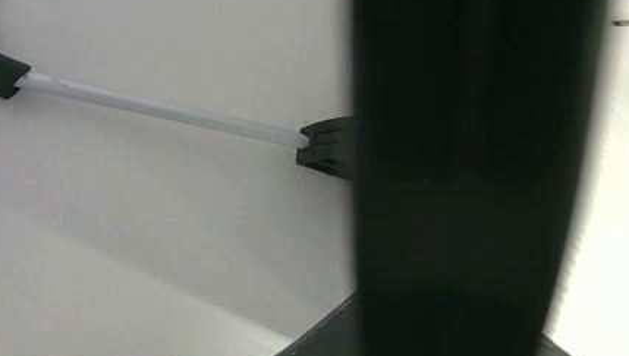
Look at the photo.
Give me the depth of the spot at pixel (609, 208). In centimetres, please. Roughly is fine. ~31 centimetres
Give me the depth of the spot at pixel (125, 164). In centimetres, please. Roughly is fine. ~20 centimetres
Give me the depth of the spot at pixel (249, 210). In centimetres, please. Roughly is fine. ~21 centimetres
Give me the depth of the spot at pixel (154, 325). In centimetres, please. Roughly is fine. ~19 centimetres
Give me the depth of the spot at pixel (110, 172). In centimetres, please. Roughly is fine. ~20 centimetres
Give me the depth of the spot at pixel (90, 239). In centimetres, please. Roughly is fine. ~19 centimetres
